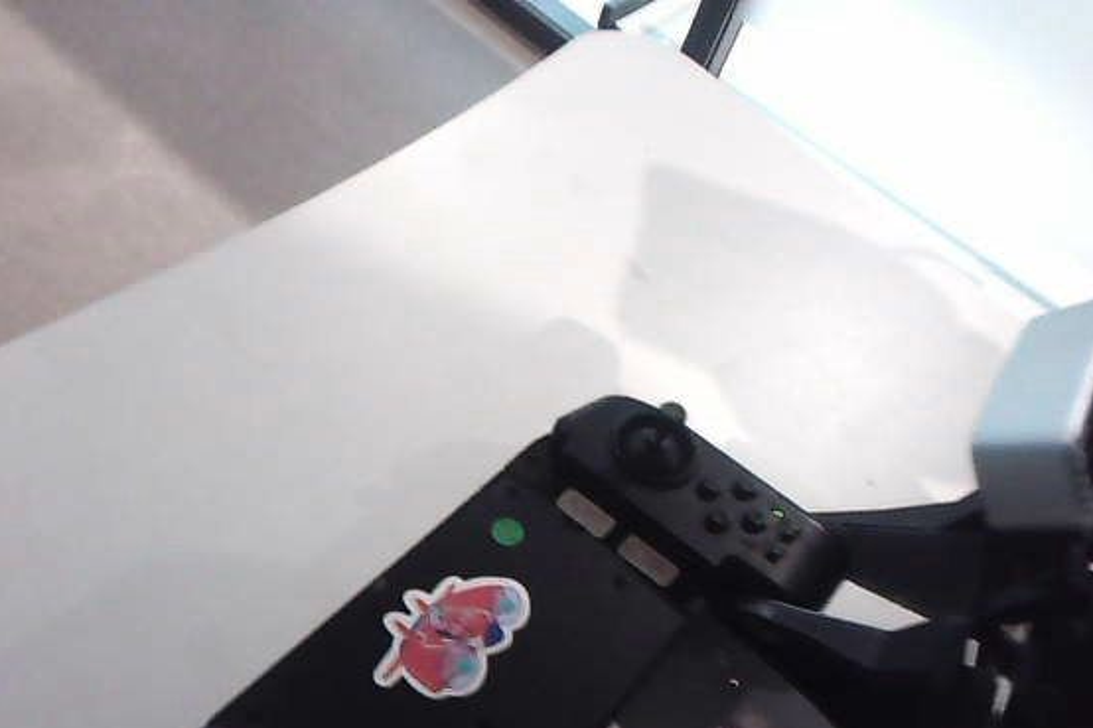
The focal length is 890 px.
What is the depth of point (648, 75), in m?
0.49
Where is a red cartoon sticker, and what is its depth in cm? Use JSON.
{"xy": [452, 636], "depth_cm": 26.5}
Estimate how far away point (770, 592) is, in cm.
29.1
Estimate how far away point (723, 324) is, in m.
0.41
